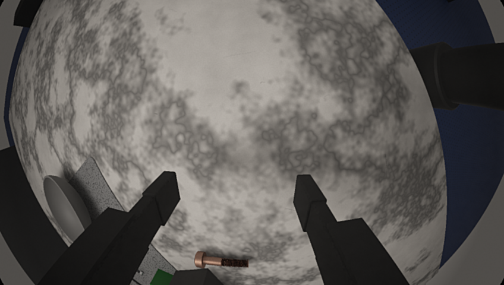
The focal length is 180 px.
Q1. Robot: what's my move to the bowl at (66, 206) in my own frame, on all axes (millimetres)?
A1. left: 351, down: 113, forward: 50

Q2. would 23 mm of forward travel leave the gripper short of the point at (345, 101)
A2. yes

Q3. How far does the bolt at (217, 261) sit to either side of the jaws (millimetres)?
A3. left: 30

Q4. what sideways move puts the gripper in line with the point at (368, 192) (millimetres)?
A4. right: 145

Q5. How far apart sideways are the gripper tips and the point at (255, 231), and in what direction (millimetres)?
A5. right: 15

Q6. Vertically, in the gripper's view, how far is the bolt at (217, 261) from the jaws' center line (millimetres)?
A6. down: 128

Q7. Please state the horizontal and vertical adjustment that aligns the gripper's axis with the point at (345, 101). [millimetres]
A7. right: 98, up: 58

